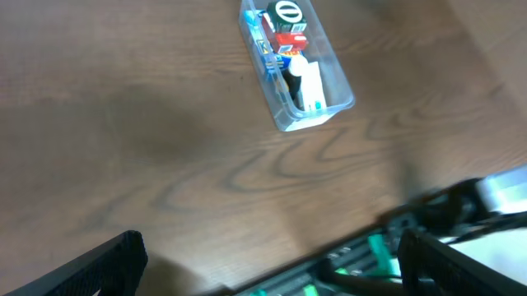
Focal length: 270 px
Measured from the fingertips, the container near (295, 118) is 38.0 cm away.
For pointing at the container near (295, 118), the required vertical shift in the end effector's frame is down.
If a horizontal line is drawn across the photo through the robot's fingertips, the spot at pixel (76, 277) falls below it.
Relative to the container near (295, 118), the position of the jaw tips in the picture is lower.
